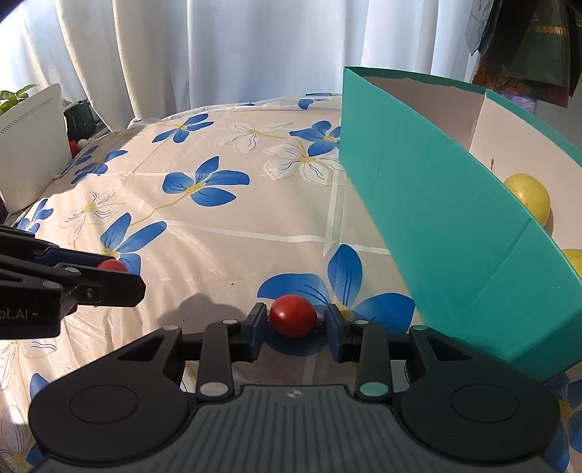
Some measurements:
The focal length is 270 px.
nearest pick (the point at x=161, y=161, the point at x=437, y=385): The point at x=437, y=385.
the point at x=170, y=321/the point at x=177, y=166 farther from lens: The point at x=177, y=166.
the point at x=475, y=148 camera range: 30 centimetres.
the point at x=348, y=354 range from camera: 9 centimetres.
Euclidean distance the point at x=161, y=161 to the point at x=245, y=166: 13 centimetres.
